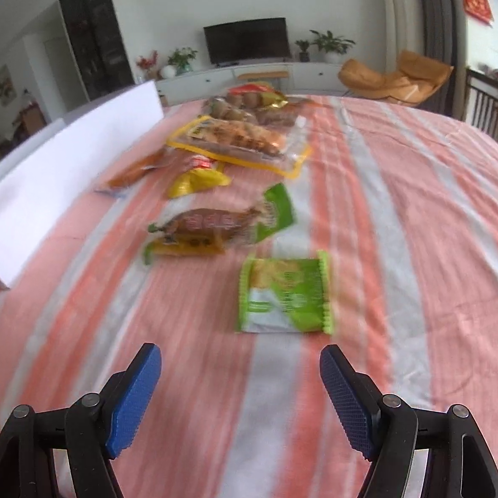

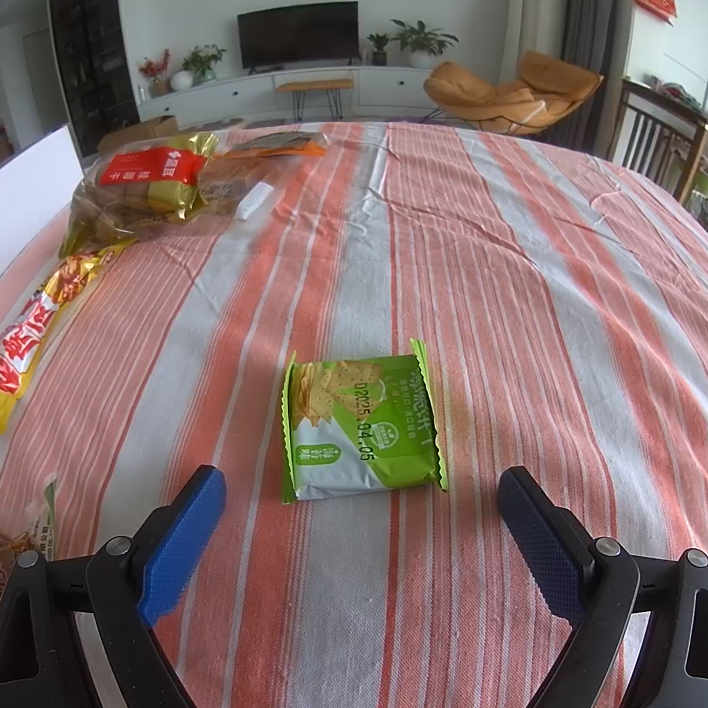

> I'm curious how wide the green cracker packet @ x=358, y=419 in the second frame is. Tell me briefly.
Approximately 4.9 cm.
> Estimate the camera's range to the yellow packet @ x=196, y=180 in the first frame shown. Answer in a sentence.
The yellow packet @ x=196, y=180 in the first frame shown sits about 24.5 cm away.
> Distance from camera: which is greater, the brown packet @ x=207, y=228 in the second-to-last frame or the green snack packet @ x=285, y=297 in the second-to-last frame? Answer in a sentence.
I think the brown packet.
